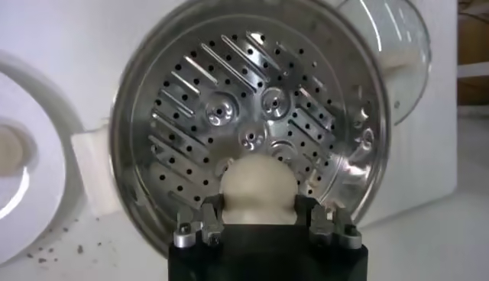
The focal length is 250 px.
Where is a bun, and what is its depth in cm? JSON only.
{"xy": [257, 189], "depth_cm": 22.5}
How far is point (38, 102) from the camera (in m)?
0.347
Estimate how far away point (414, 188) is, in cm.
61.0
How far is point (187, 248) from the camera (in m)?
0.147
